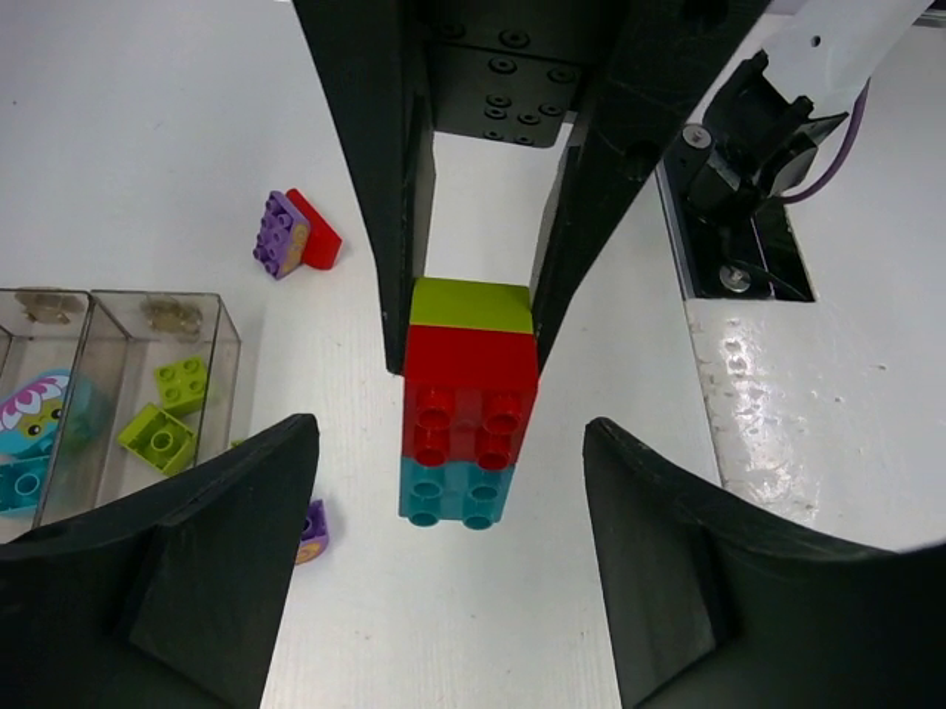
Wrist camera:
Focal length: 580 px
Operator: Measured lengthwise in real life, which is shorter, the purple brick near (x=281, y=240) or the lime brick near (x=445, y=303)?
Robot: The lime brick
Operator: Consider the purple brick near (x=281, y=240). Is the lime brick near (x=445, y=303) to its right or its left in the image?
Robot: Right
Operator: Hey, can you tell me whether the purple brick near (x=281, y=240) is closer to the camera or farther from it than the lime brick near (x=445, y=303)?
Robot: Farther
